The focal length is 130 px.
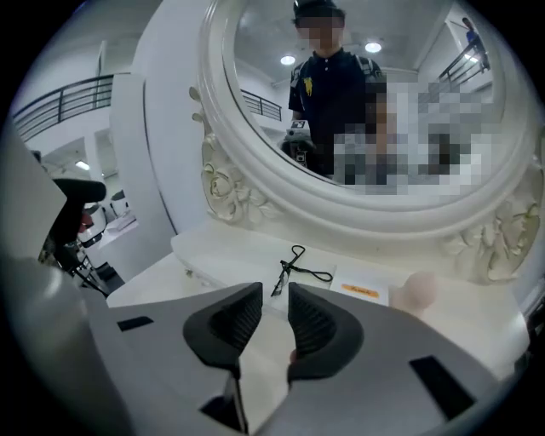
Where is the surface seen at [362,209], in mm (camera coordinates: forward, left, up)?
(125, -95, 10)

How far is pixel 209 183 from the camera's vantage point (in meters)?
0.277

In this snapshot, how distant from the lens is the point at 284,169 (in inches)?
6.57

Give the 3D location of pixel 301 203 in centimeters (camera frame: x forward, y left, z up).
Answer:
(16.4, -3.3, 2.0)

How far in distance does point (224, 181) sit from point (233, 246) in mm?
126

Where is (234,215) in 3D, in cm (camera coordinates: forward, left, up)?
(27.5, 8.9, 0.8)

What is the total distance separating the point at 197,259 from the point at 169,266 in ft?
0.712

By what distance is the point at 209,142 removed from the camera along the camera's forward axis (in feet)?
0.710

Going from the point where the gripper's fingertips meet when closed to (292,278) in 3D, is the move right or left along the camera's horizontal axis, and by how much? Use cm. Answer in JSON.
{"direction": "right", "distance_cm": 2.9}

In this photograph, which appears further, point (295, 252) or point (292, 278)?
point (295, 252)

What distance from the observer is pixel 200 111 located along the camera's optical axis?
7.70 inches

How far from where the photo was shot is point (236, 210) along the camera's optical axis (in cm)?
26.5

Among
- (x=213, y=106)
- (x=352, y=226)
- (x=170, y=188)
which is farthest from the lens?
(x=170, y=188)

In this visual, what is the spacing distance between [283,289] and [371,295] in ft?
0.331

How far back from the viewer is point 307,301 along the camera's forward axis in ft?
0.249

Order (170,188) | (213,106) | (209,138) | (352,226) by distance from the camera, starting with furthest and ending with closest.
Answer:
(170,188), (209,138), (213,106), (352,226)

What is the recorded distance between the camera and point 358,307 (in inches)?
2.40

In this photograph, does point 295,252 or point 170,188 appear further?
point 170,188

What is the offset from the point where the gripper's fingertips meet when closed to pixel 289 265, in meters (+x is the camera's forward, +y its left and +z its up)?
(0.069, -0.026, -0.012)

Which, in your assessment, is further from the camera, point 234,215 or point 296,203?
point 234,215

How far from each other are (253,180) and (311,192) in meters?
0.092

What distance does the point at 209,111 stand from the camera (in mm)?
176

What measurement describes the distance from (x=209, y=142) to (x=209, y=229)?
19.8 centimetres

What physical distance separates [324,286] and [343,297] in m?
0.069

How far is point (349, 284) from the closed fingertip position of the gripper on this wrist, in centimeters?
9.4

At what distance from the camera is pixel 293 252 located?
201 mm

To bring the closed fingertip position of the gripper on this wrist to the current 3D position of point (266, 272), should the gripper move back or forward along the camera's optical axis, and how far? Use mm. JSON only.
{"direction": "forward", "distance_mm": 65}
